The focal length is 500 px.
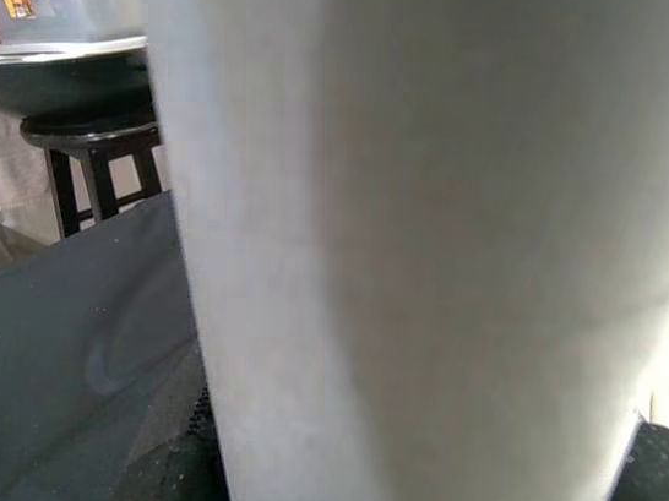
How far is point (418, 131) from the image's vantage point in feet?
0.141

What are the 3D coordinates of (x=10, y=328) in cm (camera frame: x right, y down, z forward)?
(-18.9, 4.6, 28.5)

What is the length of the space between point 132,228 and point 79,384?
0.162m

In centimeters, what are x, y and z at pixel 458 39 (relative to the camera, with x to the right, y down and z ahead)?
(1.0, -1.7, 4.0)

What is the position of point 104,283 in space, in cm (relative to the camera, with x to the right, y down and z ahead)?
(-14.9, 2.1, 31.9)

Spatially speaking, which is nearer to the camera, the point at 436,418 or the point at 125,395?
the point at 436,418

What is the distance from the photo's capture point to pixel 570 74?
0.041 meters

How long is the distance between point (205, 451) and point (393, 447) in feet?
0.081

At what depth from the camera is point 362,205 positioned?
0.152ft

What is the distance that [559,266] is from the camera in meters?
0.049

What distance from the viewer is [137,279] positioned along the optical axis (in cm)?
32.1

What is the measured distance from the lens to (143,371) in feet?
0.818

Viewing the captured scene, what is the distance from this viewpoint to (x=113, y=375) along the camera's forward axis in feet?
0.815

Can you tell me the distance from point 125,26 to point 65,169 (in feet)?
0.879

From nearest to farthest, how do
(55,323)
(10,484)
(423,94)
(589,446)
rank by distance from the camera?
(423,94), (589,446), (10,484), (55,323)

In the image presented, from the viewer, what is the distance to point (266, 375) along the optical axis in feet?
0.191

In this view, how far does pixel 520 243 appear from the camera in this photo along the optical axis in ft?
0.155

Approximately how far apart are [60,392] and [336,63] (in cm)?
25.6

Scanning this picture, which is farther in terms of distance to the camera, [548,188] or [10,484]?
[10,484]

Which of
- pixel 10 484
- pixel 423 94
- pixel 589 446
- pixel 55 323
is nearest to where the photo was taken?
pixel 423 94

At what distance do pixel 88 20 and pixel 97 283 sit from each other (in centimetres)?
39.3

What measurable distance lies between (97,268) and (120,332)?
0.259 ft

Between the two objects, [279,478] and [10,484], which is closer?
[279,478]
